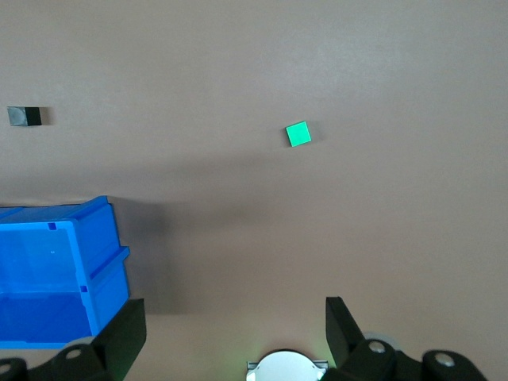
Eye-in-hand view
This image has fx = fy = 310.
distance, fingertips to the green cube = 16.4 inches.
